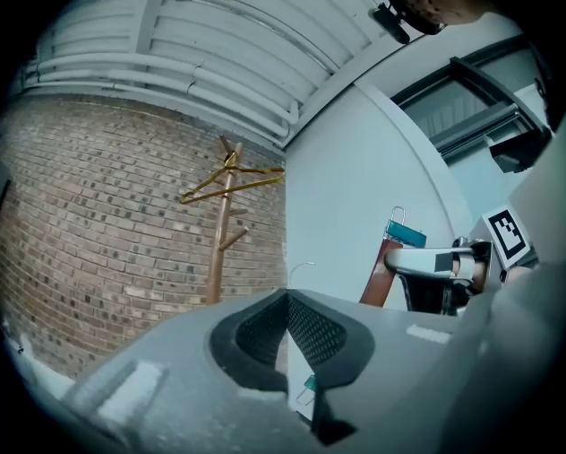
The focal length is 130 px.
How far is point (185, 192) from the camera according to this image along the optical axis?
75.9cm

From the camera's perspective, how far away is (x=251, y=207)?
1027mm

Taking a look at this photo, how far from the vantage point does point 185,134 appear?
82.7cm

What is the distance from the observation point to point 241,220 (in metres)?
0.948

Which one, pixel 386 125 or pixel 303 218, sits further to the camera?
pixel 303 218

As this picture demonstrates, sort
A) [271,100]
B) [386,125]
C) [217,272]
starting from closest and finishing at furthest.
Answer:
1. [217,272]
2. [386,125]
3. [271,100]

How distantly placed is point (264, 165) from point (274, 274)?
0.997m

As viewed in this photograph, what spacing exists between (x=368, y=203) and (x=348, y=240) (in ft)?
0.736

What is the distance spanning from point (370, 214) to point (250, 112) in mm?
1190

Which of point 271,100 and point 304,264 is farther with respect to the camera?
point 271,100

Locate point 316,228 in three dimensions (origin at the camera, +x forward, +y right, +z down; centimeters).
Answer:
(89.6, 22.7, 0.9)

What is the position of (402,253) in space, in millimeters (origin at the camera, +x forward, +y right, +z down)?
(114, 127, 28)

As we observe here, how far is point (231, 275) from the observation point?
799mm

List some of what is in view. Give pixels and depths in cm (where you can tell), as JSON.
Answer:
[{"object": "gold wire hanger", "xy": [233, 178]}, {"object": "rack", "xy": [218, 249], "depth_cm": 32.2}]

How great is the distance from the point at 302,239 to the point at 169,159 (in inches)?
44.23

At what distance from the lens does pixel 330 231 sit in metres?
0.801

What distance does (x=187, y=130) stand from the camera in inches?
33.01

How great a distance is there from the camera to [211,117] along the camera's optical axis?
96.5 cm
